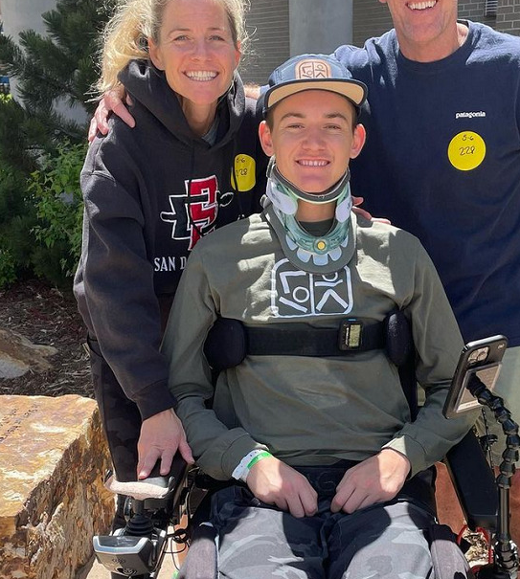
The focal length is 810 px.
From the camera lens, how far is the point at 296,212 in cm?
212

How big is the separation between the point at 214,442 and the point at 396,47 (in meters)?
1.27

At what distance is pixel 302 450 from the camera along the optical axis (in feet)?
6.53

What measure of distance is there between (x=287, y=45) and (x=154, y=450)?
1201 cm

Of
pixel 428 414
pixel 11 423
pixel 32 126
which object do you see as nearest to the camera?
pixel 428 414

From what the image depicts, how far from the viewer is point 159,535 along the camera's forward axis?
179 centimetres

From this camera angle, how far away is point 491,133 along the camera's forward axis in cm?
219

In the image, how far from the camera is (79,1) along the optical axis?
16.4 feet

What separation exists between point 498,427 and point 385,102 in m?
0.97

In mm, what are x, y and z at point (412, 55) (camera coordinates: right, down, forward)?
(435, -670, 2300)

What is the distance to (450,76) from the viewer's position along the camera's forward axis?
2239mm

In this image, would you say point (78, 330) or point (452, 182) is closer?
point (452, 182)

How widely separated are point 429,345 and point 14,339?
3220mm

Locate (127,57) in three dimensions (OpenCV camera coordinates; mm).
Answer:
(-359, -633, 2266)

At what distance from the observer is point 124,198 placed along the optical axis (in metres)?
2.08

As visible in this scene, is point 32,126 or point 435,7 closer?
point 435,7

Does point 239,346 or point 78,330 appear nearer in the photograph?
point 239,346

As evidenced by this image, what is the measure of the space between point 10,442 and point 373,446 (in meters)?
1.56

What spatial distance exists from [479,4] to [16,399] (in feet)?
30.7

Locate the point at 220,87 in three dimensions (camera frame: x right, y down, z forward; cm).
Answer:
(-10, -53, 216)

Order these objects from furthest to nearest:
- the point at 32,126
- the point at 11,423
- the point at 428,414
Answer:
the point at 32,126
the point at 11,423
the point at 428,414

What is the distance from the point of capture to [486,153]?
220 cm

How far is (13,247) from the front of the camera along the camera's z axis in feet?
17.9
